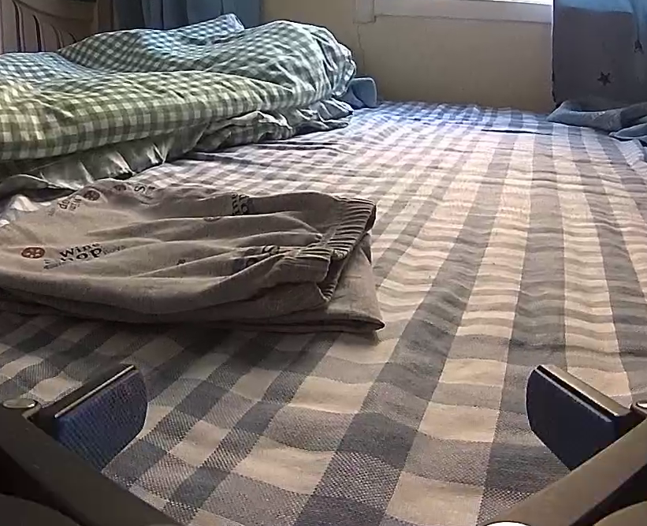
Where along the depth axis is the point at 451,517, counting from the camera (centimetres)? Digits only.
19.7
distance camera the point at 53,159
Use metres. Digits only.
0.660
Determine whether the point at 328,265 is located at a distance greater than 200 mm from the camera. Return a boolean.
true
